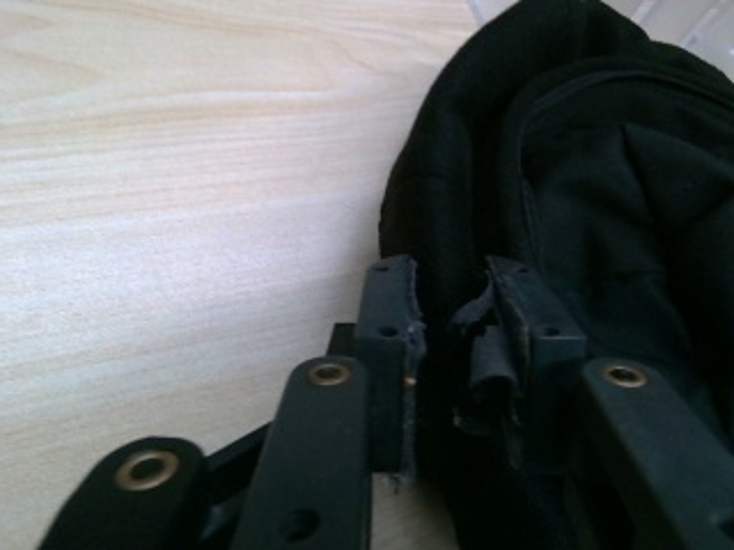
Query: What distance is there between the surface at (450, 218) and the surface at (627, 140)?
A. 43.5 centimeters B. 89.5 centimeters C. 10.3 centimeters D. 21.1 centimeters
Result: C
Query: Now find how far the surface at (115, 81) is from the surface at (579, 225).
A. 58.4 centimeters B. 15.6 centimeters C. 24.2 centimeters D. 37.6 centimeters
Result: B
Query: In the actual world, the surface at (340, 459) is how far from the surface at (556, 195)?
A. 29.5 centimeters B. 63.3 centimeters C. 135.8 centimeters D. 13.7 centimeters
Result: D
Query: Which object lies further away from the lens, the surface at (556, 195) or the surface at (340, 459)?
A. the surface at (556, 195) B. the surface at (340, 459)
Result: A
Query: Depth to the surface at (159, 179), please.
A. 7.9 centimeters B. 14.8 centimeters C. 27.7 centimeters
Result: B
